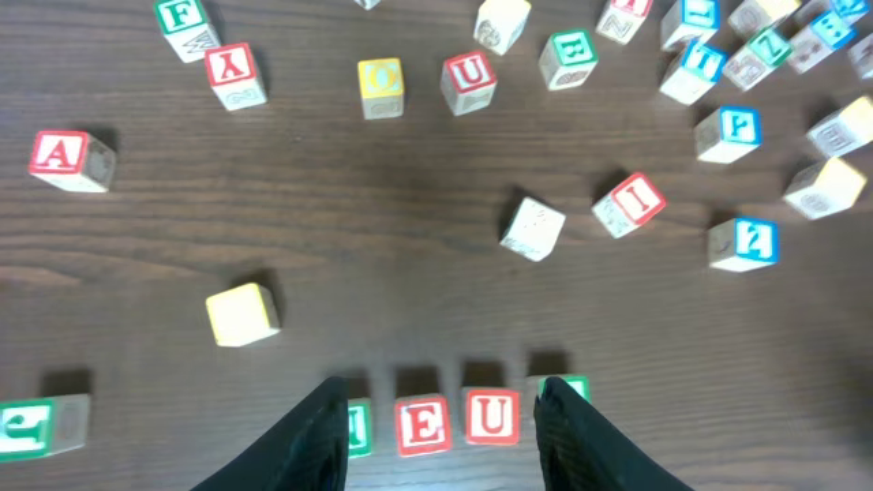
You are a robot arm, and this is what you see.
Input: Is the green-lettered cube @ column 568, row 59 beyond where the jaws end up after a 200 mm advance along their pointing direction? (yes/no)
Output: yes
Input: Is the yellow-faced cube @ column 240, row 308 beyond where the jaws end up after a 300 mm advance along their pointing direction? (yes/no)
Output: no
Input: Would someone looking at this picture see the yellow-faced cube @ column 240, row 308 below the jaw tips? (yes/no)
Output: no
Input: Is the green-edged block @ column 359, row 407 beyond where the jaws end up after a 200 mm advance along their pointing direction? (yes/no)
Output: no
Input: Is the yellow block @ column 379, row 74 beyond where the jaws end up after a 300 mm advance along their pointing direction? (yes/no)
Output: no
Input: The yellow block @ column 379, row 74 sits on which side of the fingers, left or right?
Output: left
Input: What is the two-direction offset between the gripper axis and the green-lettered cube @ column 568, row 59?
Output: right 96 mm / up 52 mm
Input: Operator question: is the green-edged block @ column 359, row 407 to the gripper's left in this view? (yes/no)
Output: yes
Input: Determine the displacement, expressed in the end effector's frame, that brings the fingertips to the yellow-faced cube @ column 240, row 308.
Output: left 118 mm / down 77 mm / forward 149 mm
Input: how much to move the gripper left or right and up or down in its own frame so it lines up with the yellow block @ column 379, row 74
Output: left 41 mm / up 44 mm
